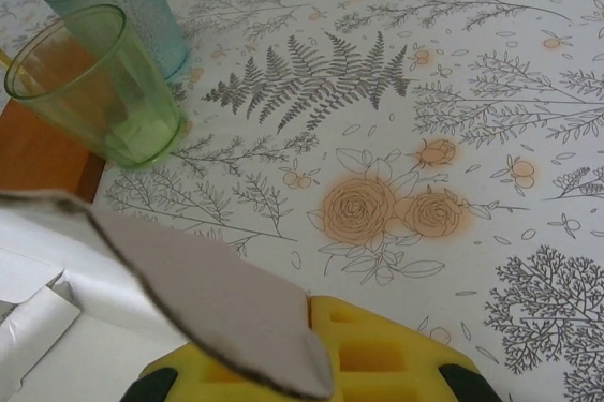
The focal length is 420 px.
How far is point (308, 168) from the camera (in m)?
0.261
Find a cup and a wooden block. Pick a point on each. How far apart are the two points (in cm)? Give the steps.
Cup: at (87, 75), depth ≈ 22.9 cm
Wooden block: at (27, 155), depth ≈ 32.5 cm
Difference across the image ≈ 10.6 cm
Depth difference = 32.5 − 22.9 = 9.6 cm
Distance = √(difference across the image² + depth difference²) = √(10.6² + 9.6²) = 14.3 cm
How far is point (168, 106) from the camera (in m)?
0.292
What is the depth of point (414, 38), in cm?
30.1
